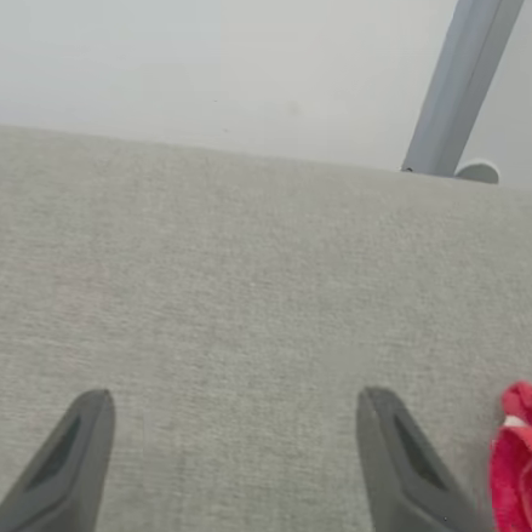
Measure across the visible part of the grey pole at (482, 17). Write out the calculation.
True size: about 4.7 cm
Edges: (455, 8), (512, 27)
Size in the image = sqrt((512 - 455)^2 + (27 - 8)^2) = 60 px
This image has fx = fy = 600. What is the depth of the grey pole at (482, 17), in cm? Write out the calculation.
Distance = focal length * true size / size in the image = 600 * 4.7 / 60 = 47.0 cm
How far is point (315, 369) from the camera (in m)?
0.227
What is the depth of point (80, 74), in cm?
49.4
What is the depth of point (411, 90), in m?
0.506
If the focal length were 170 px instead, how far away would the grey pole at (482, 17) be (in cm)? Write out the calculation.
Distance = focal length * true size / size in the image = 170 * 4.7 / 60 = 13.3 cm
